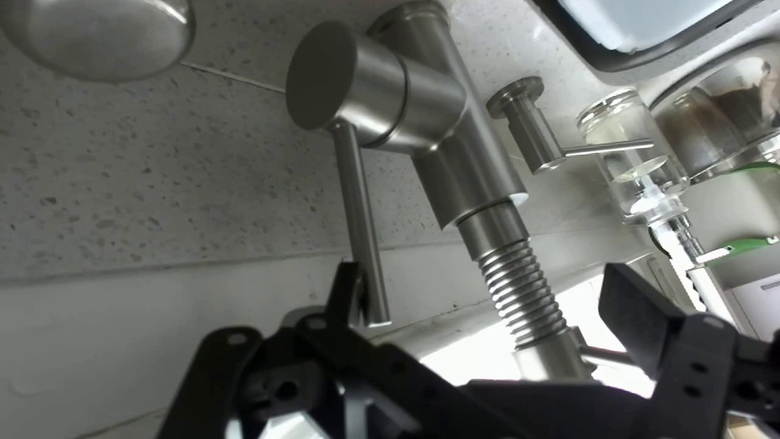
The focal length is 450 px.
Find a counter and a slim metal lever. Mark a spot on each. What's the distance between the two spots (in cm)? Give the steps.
Counter: pixel (122, 213), depth ≈ 16.3 cm
Slim metal lever: pixel (361, 222), depth ≈ 16.3 cm
Difference across the image ≈ 8.7 cm
Depth difference = 16.3 − 16.3 = 0.0 cm
Distance = √(difference across the image² + depth difference²) = √(8.7² + 0.0²) = 8.7 cm
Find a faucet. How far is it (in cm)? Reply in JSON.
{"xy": [462, 152], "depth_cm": 21.9}
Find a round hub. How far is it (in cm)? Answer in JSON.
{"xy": [378, 92], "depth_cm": 17.8}
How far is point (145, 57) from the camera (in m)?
0.12
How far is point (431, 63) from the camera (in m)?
0.23
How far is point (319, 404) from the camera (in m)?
0.11
